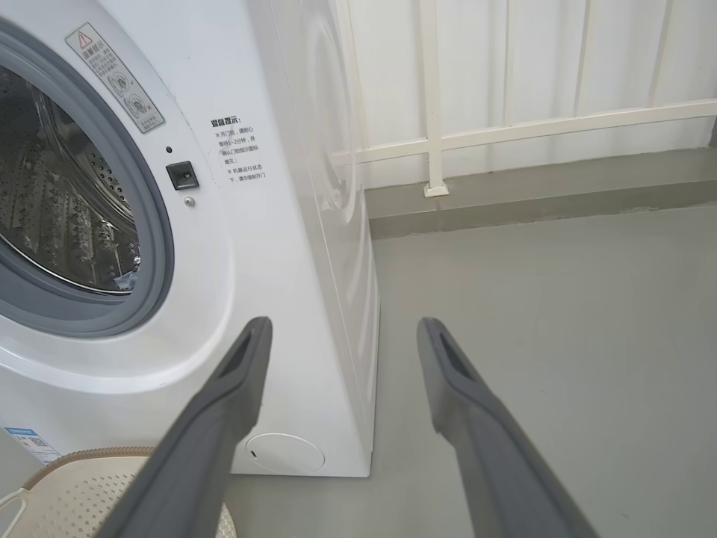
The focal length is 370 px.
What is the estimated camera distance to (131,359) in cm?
41.3

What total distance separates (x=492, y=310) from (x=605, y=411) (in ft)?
0.847

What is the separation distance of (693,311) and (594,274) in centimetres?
17.2

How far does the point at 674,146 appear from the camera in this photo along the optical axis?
3.516 ft

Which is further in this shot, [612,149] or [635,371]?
[612,149]

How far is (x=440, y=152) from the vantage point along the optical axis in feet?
3.346

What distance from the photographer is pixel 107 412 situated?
45.2 centimetres

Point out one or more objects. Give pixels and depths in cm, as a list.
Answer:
- white railing [567, 124]: 96.7 cm
- blue label [29, 441]: 52.7 cm

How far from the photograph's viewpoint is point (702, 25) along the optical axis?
33.88 inches

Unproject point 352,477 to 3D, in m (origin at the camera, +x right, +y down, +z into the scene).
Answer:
(-0.009, 0.288, 0.509)

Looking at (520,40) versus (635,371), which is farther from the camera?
(520,40)

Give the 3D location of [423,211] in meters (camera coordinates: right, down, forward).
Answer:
(0.171, -0.153, 1.002)

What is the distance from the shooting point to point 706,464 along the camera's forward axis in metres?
0.457

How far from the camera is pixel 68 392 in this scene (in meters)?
0.433

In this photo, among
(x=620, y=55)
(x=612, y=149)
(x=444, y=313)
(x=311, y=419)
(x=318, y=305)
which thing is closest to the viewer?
(x=318, y=305)

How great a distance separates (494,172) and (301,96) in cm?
97.8

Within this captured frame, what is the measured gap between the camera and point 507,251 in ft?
2.971

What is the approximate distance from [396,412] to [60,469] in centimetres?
46.8
